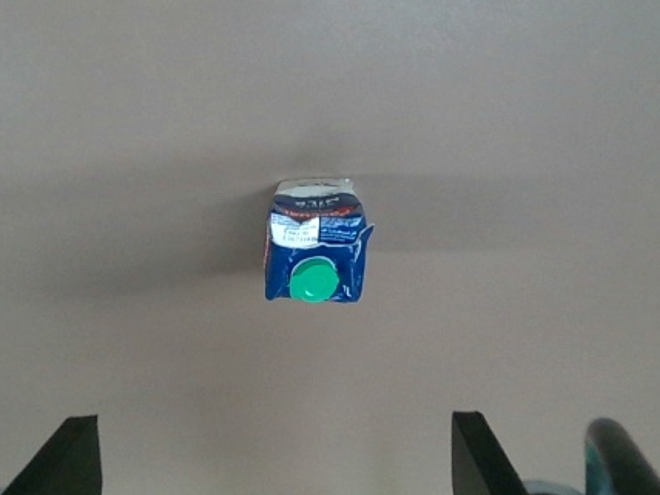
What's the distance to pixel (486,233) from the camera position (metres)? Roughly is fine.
0.62 metres.

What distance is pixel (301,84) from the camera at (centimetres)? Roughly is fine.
Around 57 centimetres.

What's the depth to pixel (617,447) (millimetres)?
About 323 millimetres from the camera.

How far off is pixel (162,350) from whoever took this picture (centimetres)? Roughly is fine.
About 66 centimetres from the camera.

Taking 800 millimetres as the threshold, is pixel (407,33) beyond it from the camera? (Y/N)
N.

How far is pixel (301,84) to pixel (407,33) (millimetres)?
Around 113 millimetres.

